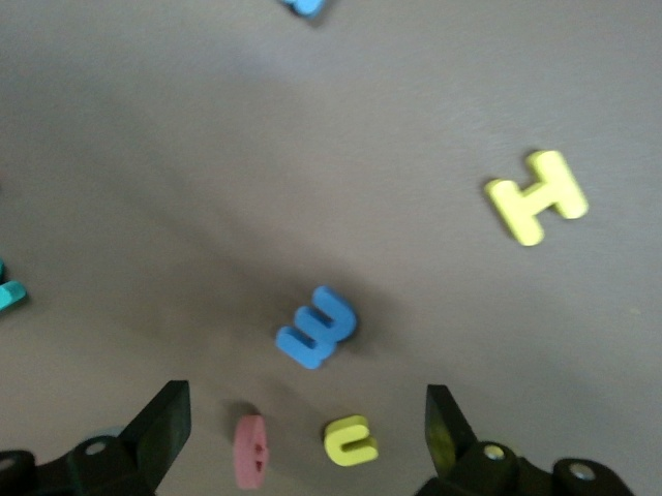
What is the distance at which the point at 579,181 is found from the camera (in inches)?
6.68

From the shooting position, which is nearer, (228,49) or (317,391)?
(228,49)

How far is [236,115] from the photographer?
0.165 m

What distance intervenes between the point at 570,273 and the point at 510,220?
0.043 meters

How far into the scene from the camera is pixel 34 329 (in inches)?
7.72

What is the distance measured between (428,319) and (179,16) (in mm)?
166

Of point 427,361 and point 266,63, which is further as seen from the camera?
point 427,361

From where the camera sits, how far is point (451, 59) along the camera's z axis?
15.7 cm

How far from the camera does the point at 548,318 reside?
0.188m

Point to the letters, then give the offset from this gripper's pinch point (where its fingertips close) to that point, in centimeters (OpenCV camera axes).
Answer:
(317, 329), offset (0.2, -2.7, 2.0)

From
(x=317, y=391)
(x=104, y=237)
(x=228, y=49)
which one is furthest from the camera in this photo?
(x=317, y=391)

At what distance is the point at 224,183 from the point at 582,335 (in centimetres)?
18.1

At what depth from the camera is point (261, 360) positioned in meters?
0.198

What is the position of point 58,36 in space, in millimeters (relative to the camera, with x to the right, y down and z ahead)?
(-109, -86, 158)

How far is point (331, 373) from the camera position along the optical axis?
0.199m

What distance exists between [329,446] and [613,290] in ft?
0.512

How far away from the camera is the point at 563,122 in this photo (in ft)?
0.535

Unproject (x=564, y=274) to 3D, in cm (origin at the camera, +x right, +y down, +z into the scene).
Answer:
(10.5, 1.0, 18.2)
